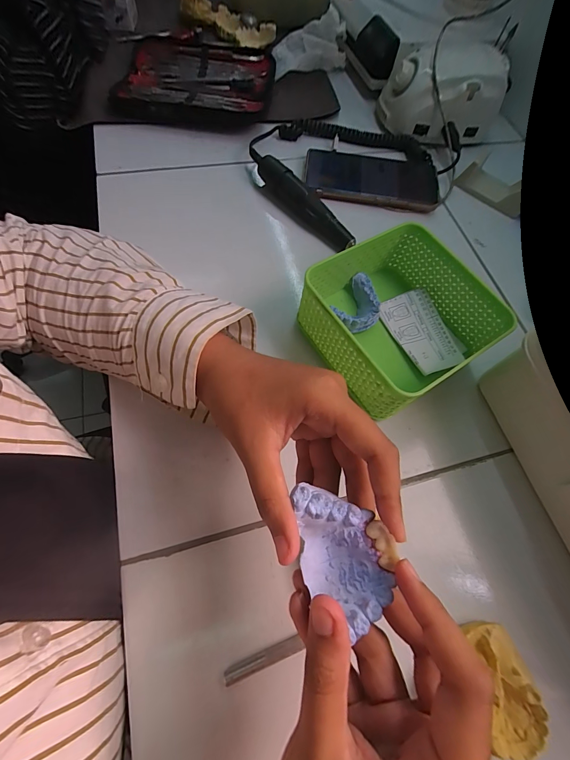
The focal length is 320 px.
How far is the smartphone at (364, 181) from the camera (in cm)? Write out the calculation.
Edges: (304, 174), (438, 188)
Real size across the line of sight ~ 16.3 cm
Apparent size = sqrt((438 - 304)**2 + (188 - 174)**2) = 135 px
Distance from the camera = focal length * real size / apparent size = 320 * 16.3 / 135 = 38.6 cm
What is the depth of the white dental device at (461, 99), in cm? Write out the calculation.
Edges: (380, 93), (506, 93)
Real size across the line of sight ~ 16.2 cm
Apparent size = 506 - 380 = 126 px
Distance from the camera = focal length * real size / apparent size = 320 * 16.2 / 126 = 41.1 cm
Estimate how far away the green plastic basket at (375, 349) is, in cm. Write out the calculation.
Edges: (325, 362), (463, 263)
Real size across the line of sight ~ 14.6 cm
Apparent size = sqrt((463 - 325)**2 + (362 - 263)**2) = 170 px
Distance from the camera = focal length * real size / apparent size = 320 * 14.6 / 170 = 27.5 cm
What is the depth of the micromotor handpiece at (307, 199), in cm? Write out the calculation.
Edges: (254, 153), (355, 245)
Real size across the line of sight ~ 15.1 cm
Apparent size = sqrt((355 - 254)**2 + (245 - 153)**2) = 137 px
Distance from the camera = focal length * real size / apparent size = 320 * 15.1 / 137 = 35.3 cm
